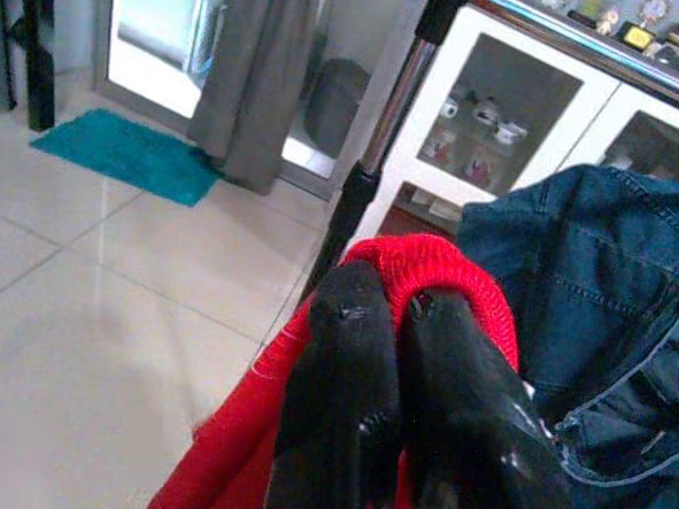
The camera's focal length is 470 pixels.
Prompt: is the camera less than 30 centimetres away from pixel column 604, row 433
[A] Yes
[B] No
Response: [B]

Prompt: how much deeper in the frame is pixel column 600, row 93 than pixel column 285, row 337
[A] 154.4 centimetres
[B] 43.9 centimetres
[C] 23.4 centimetres
[D] 82.4 centimetres
Response: [D]

Prompt: Estimate the distance from the camera to pixel column 502, row 53.
[A] 163.2 centimetres
[B] 93.5 centimetres
Response: [B]

Prompt: pixel column 241, row 52 vs pixel column 41, row 360, which is further away
[A] pixel column 41, row 360
[B] pixel column 241, row 52
Response: [B]

Prompt: Need depth of pixel column 0, row 288 from the camera.
[A] 266.9 centimetres
[B] 162.0 centimetres
[C] 98.3 centimetres
Response: [C]

Prompt: How distant is pixel column 604, row 433 from pixel column 285, row 337?
[A] 11.4 centimetres
[B] 22.5 centimetres
[C] 44.2 centimetres
Response: [C]

